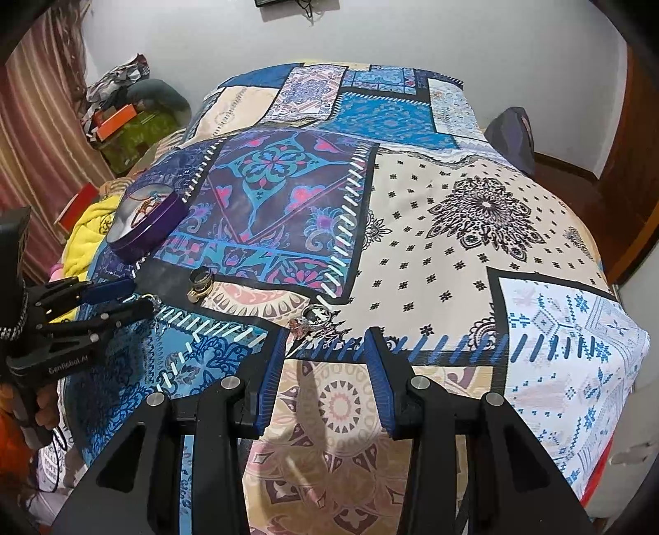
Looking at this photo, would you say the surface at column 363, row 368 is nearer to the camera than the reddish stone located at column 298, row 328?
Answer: Yes
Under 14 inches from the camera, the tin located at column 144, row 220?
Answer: Yes
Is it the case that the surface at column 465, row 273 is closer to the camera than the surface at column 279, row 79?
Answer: Yes
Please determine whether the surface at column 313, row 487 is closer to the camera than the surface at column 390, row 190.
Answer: Yes
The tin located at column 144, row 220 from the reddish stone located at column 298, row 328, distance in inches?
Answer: 7.5
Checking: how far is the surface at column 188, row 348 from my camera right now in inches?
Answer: 6.3
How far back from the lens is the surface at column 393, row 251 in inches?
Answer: 7.4
